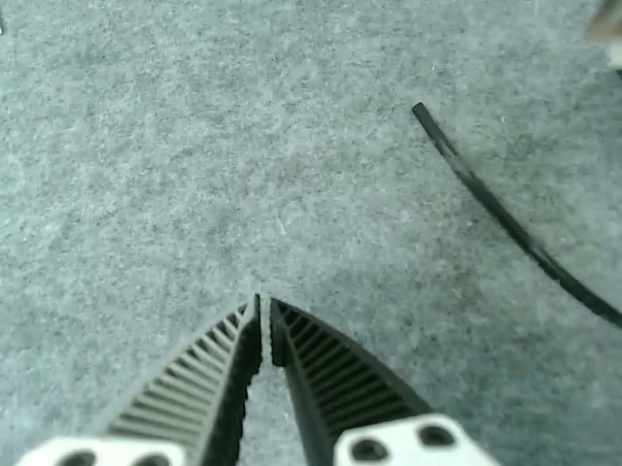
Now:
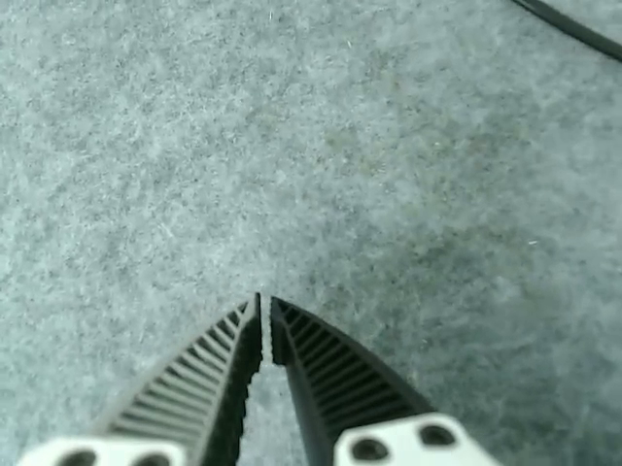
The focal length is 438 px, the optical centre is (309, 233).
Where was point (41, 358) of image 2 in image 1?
[122, 303]
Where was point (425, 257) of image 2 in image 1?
[524, 340]
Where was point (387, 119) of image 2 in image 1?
[521, 199]
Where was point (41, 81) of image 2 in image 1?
[194, 45]
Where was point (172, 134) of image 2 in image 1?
[309, 140]
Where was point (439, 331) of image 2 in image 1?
[521, 413]
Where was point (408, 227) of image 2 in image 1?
[516, 306]
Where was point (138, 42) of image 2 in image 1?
[299, 44]
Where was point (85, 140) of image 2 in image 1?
[223, 116]
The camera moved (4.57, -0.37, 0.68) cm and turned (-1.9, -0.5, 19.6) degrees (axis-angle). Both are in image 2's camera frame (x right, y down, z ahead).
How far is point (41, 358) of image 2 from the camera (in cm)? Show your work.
Match in image 1: (122, 303)
Lens distortion: small
Corrected for the turn = (122, 303) rotated by (1.9, 0.5, -19.6) degrees = (159, 346)
Shift in x = 159 - 41 = 118 px
Pixels from centre = 159 - 309 = -150 px
Depth = (focal length * move right - pixels from centre * move ahead) / shift = (438 * 4.57 - (-150) * 0.68) / 118 = (2001.66 - (-102)) / 118 = 2103.66 / 118 = 17.8 cm
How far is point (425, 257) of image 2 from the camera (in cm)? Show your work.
Match in image 1: (524, 340)
Lens distortion: small
Corrected for the turn = (524, 340) rotated by (1.9, 0.5, -19.6) degrees = (549, 247)
Shift in x = 549 - 425 = 124 px
Pixels from centre = 549 - 309 = 240 px
Depth = (focal length * move right - pixels from centre * move ahead) / shift = (438 * 4.57 - 240 * 0.68) / 124 = (2001.66 - 163.2) / 124 = 1838.46 / 124 = 14.8 cm
